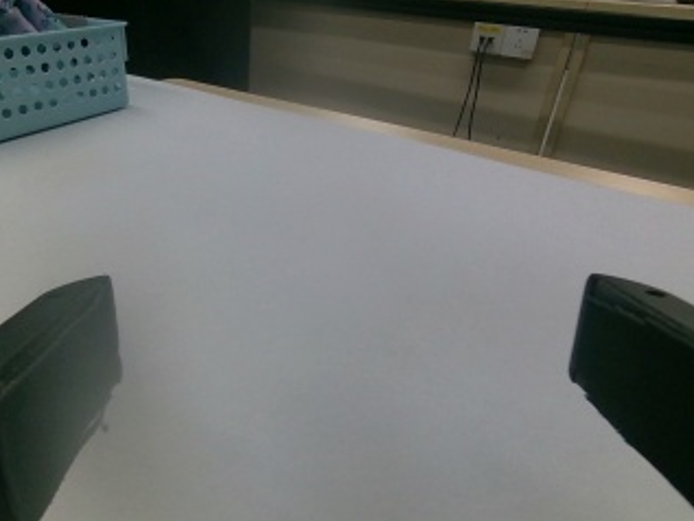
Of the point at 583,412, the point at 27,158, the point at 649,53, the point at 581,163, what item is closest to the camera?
the point at 583,412

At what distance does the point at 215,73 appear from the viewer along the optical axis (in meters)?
1.493

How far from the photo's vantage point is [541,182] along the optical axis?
0.390 metres

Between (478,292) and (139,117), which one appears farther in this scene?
(139,117)

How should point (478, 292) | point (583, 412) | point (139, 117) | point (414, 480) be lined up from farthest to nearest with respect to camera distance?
point (139, 117), point (478, 292), point (583, 412), point (414, 480)

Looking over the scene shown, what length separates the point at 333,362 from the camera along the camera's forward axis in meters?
0.209

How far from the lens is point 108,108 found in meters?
0.464

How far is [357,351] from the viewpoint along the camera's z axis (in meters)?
0.216

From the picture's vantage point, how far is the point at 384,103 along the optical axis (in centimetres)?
155.3

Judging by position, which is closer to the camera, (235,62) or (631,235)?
(631,235)

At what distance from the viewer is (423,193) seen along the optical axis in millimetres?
357

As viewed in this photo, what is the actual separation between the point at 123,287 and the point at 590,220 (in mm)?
304

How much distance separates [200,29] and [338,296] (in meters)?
1.411

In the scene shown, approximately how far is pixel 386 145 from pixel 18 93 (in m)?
0.325

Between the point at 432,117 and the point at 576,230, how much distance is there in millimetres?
1260

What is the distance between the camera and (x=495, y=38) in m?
1.316

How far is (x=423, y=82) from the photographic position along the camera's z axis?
1.466 metres

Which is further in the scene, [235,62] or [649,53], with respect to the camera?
[235,62]

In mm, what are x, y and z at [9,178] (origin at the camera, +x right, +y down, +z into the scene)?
(-252, -62, 331)

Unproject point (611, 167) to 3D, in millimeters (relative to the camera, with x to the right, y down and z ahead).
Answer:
(723, -256, 1377)

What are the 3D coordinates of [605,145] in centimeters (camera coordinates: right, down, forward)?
(69.5, -31.2, 135.7)

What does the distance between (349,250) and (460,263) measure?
0.065 meters

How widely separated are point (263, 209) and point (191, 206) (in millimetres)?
49
